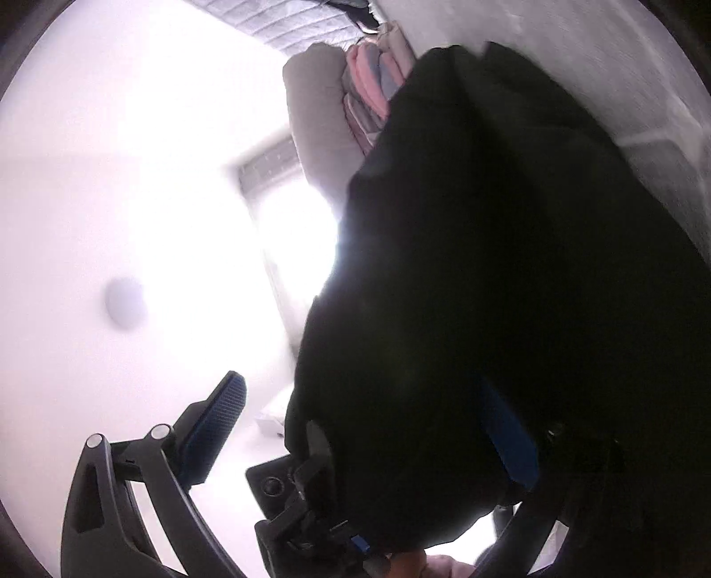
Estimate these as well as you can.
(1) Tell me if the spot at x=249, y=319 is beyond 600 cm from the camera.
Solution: no
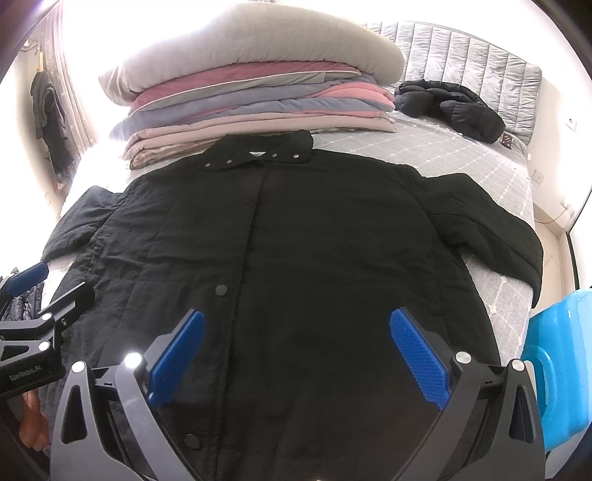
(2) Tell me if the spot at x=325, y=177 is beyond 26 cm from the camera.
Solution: yes
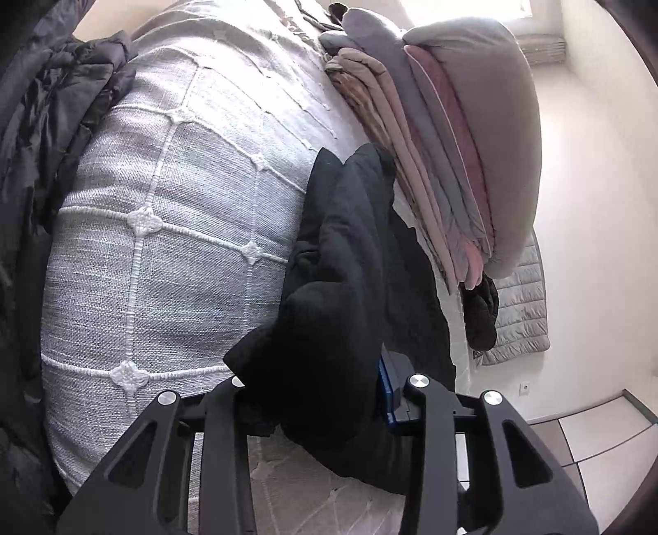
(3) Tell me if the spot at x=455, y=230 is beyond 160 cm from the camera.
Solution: no
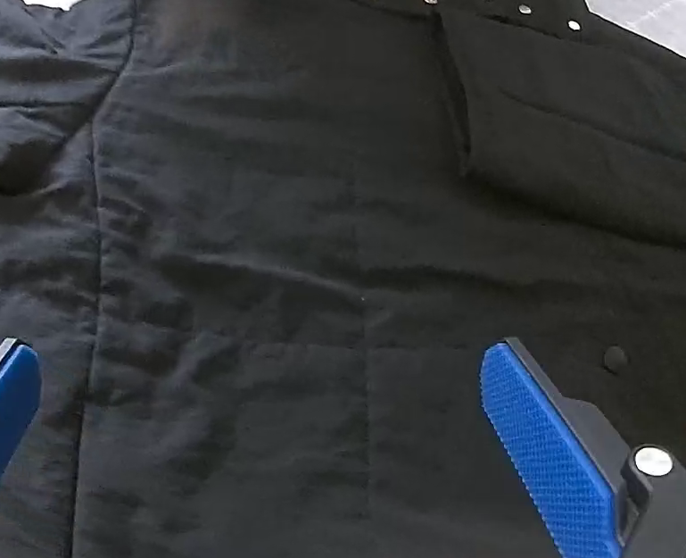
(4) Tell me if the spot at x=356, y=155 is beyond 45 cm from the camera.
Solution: no
